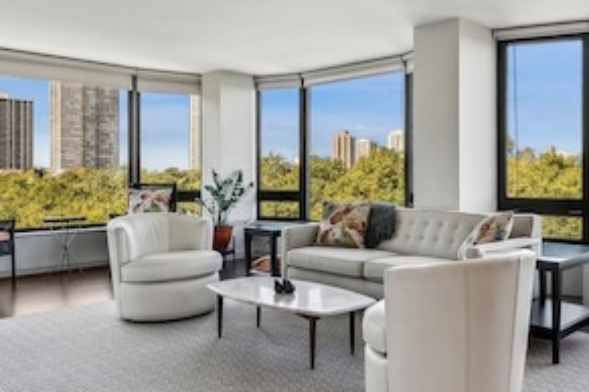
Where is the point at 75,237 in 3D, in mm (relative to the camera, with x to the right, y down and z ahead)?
(-2495, 499, 7737)

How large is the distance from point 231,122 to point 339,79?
1.72 m

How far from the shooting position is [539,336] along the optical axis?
343 centimetres

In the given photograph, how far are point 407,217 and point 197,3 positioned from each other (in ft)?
8.13

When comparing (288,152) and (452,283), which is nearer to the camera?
(452,283)

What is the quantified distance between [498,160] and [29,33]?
15.3 feet

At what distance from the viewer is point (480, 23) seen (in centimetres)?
504

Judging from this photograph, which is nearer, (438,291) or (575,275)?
(438,291)

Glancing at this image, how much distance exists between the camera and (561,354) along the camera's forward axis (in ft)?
11.3

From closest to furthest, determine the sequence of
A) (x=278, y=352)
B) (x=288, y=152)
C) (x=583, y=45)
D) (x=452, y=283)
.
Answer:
(x=452, y=283)
(x=278, y=352)
(x=583, y=45)
(x=288, y=152)

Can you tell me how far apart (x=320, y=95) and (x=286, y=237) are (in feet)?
9.52

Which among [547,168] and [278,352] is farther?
[547,168]

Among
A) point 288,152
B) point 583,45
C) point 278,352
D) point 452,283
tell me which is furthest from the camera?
point 288,152

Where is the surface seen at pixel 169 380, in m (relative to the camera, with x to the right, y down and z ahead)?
(-0.65, 1.03, 3.47)

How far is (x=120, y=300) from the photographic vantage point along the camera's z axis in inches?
191

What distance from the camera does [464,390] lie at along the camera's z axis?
7.99 feet

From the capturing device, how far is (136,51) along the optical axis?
22.8 ft

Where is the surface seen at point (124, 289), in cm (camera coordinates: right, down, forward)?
(-122, 72, 480)

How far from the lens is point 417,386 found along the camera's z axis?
250 cm

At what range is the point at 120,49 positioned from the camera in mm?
6869

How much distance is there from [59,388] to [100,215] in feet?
15.5

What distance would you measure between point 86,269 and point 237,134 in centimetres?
248

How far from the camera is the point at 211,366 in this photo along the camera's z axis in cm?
366
